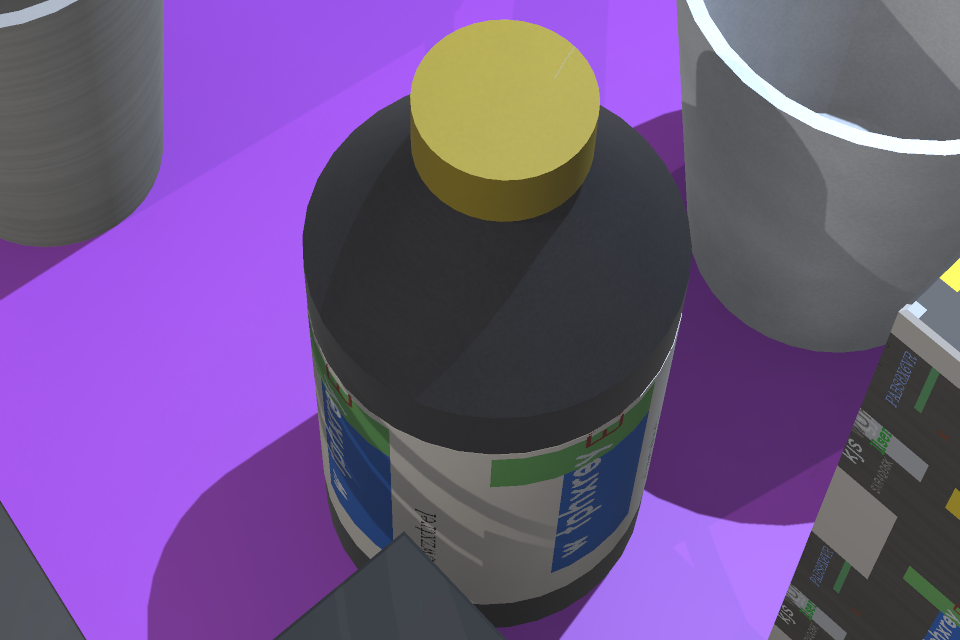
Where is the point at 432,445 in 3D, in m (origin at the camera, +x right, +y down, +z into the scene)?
(-0.008, 0.022, 0.402)

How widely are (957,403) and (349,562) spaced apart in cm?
18.2

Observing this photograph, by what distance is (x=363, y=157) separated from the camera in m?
0.395

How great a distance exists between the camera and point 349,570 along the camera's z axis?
0.488 metres

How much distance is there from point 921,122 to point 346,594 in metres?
0.199

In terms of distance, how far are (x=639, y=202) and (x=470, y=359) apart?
0.131 ft

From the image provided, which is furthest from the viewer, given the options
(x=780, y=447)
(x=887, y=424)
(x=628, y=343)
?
(x=780, y=447)

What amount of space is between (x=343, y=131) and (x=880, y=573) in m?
0.192

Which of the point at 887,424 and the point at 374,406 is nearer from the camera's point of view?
the point at 887,424

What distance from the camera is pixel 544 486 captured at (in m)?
0.417

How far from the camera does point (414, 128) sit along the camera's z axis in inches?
14.23

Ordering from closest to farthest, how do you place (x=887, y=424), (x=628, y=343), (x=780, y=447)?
1. (x=887, y=424)
2. (x=628, y=343)
3. (x=780, y=447)

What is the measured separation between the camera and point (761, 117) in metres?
0.424

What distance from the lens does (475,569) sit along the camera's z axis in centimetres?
45.2

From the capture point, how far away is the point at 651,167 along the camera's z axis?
403 mm

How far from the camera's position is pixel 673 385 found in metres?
0.509

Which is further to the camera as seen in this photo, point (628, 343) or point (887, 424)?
point (628, 343)

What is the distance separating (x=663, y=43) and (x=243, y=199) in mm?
108

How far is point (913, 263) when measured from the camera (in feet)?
1.521

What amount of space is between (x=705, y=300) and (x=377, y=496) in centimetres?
11.4

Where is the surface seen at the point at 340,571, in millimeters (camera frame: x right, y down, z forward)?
(-30, 53, 488)

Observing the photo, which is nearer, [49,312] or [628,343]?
[628,343]

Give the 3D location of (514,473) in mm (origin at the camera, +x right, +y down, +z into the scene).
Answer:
(6, 27, 409)
